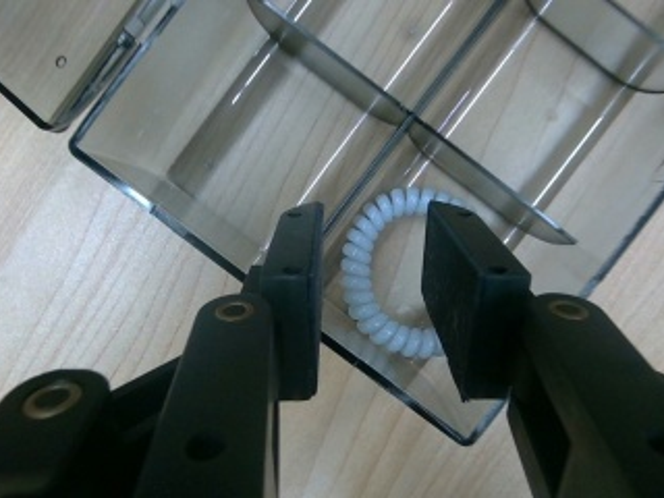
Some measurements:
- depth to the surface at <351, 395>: 16 centimeters
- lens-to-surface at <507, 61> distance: 15 centimeters
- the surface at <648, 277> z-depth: 15 centimeters
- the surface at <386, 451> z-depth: 16 centimeters
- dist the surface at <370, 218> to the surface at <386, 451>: 8 centimeters
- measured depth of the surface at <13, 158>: 15 centimeters
